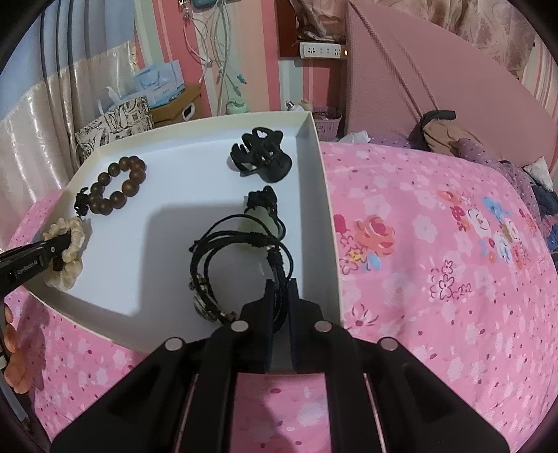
The point at (x=294, y=73) vs the point at (x=280, y=350), which is nearer the lens?
(A) the point at (x=294, y=73)
(B) the point at (x=280, y=350)
Answer: (B)
Can you tell how far the point at (x=131, y=252) is from the camera?
(A) 34.6 cm
(B) 75.4 cm
(C) 7.3 cm
(D) 15.9 cm
Answer: (D)
Depth of the point at (x=118, y=360) from the viewer?
(A) 10.4 cm
(B) 5.3 cm
(C) 2.7 cm
(D) 1.4 cm
Answer: (A)
Guess how far the point at (x=339, y=52) is from the lens.
(A) 91.3 cm
(B) 53.8 cm
Answer: (B)
need distance the point at (x=131, y=252) to the point at (x=359, y=287)
(A) 35.3 cm
(B) 66.1 cm
(C) 18.9 cm
Answer: (C)
Using depth, how far is the point at (x=294, y=73) from the point at (x=118, y=360)?
(A) 391.3 cm
(B) 187.6 cm
(C) 815.9 cm
(D) 90.0 cm
Answer: (D)
